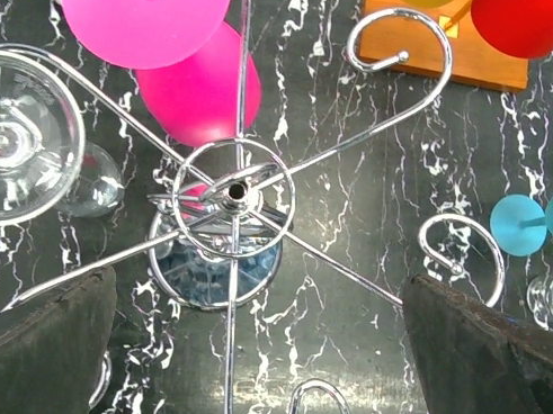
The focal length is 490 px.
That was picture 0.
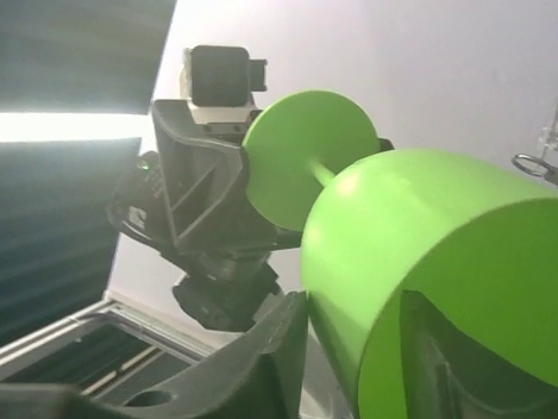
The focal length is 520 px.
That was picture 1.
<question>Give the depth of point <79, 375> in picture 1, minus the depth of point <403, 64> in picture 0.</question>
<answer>2936 millimetres</answer>
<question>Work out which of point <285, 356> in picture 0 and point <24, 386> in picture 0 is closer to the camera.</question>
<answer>point <24, 386> in picture 0</answer>
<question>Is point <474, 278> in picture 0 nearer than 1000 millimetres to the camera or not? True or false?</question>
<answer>true</answer>
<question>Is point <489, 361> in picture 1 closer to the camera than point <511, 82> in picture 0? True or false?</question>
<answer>true</answer>
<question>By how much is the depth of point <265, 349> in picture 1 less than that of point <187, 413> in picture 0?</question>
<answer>413 millimetres</answer>
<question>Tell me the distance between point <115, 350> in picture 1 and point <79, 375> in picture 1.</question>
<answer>roughly 283 millimetres</answer>
